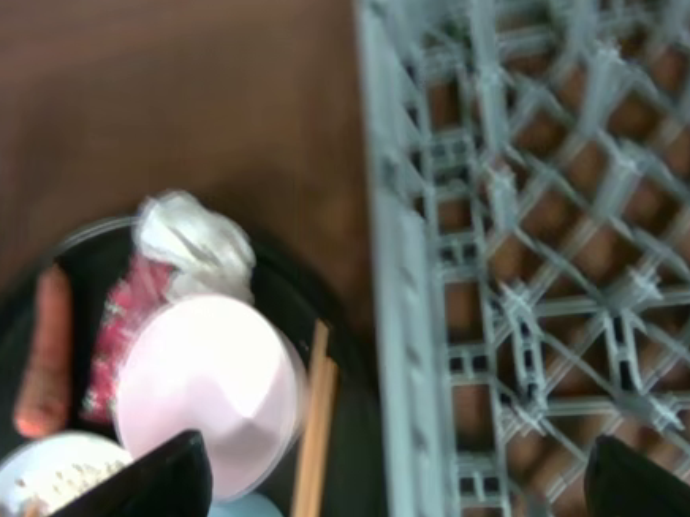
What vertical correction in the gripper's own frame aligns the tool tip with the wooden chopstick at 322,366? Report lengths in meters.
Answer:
0.119 meters down.
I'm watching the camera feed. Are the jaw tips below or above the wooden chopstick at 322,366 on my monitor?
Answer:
Below.
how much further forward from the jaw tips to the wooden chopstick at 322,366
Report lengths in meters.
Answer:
0.201 meters.
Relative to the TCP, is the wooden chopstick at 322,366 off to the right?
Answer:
Nope.
